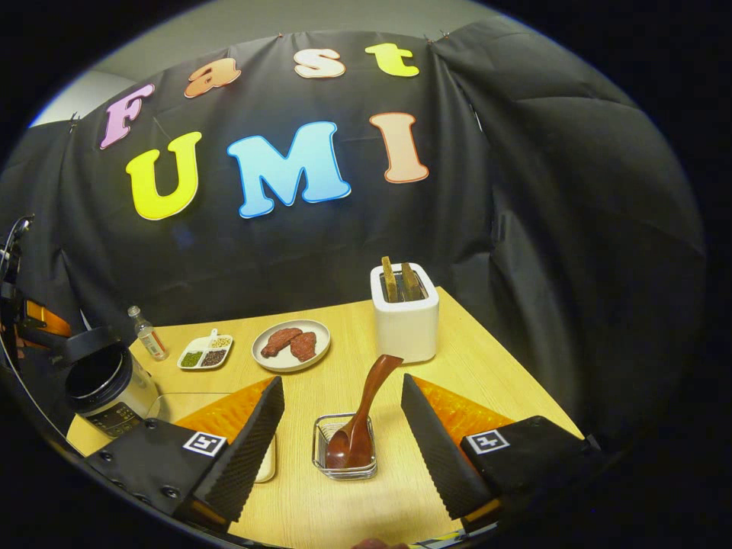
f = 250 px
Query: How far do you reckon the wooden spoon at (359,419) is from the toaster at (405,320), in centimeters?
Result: About 22 cm.
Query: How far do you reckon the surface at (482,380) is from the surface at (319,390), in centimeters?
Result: About 32 cm.
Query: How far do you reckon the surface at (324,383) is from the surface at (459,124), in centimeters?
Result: About 107 cm.
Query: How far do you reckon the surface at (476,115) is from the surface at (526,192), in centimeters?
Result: About 42 cm.
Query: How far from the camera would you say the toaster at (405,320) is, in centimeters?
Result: About 43 cm.
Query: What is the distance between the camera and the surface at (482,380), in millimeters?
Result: About 389 mm.
